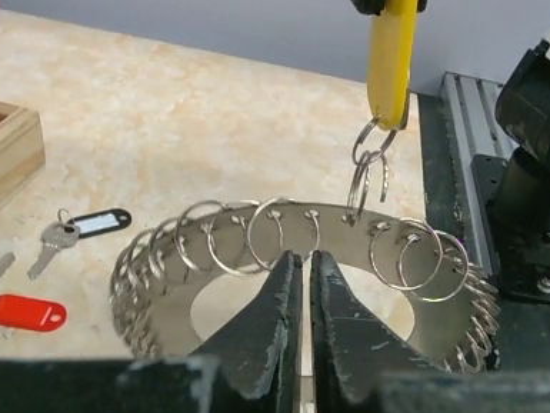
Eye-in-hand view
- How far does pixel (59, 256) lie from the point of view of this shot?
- From the lens, pixel (59, 256) is about 39.7 cm away.
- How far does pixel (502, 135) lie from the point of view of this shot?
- From the lens, pixel (502, 135) is about 62.7 cm away.
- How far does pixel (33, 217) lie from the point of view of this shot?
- From the lens, pixel (33, 217) is about 42.4 cm away.
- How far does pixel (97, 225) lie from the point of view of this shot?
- From the lens, pixel (97, 225) is about 42.3 cm away.
